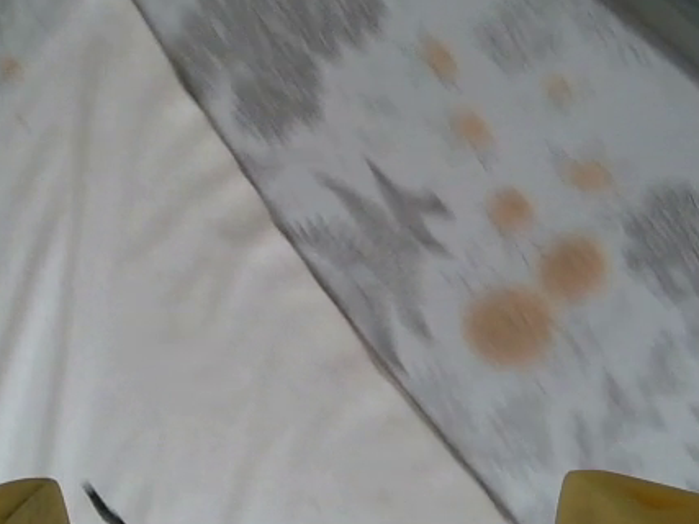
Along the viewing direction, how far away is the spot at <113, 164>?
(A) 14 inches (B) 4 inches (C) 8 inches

(A)

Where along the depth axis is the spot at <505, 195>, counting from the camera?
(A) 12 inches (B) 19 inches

(A)

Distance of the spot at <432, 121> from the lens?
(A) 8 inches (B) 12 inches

(B)

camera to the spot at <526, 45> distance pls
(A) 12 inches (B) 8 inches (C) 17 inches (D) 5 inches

(A)

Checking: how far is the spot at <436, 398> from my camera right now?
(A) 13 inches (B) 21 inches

(A)

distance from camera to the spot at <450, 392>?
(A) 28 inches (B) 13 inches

(B)

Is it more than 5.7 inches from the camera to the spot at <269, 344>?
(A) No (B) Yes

(B)

